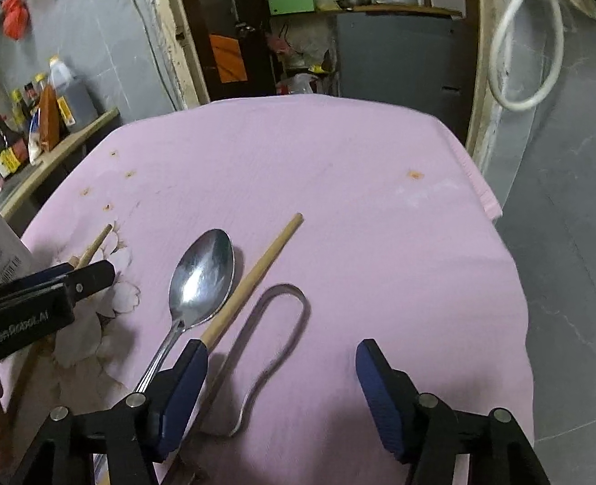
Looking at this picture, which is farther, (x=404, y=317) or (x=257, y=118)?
(x=257, y=118)

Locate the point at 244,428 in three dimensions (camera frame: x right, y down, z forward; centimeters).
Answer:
(-2.1, 7.7, 9.6)

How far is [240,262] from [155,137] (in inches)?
9.38

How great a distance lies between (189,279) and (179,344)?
1.34 inches

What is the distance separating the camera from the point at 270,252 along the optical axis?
15.8 centimetres

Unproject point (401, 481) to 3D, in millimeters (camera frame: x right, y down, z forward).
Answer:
(43, 91, 73)

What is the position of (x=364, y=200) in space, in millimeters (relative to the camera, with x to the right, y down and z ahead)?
(45, -29, 183)

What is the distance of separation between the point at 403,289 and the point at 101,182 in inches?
12.22

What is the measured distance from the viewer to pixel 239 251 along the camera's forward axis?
0.534 feet

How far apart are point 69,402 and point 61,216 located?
223mm

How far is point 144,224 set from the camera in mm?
194

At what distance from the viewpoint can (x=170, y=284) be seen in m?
0.139

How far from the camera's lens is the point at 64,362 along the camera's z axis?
0.118 m

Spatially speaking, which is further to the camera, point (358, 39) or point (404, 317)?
point (358, 39)

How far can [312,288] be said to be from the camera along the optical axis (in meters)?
0.141

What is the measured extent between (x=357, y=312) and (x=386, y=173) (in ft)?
0.397

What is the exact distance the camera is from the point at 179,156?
0.251 meters

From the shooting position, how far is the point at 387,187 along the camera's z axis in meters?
0.192

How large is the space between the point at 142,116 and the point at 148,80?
11.1 cm

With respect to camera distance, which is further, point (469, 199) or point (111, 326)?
point (469, 199)

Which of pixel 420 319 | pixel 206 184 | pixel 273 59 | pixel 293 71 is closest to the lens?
pixel 420 319

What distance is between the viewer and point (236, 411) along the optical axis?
0.101 meters

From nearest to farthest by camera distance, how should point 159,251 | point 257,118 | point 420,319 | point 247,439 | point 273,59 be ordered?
point 247,439, point 420,319, point 159,251, point 257,118, point 273,59
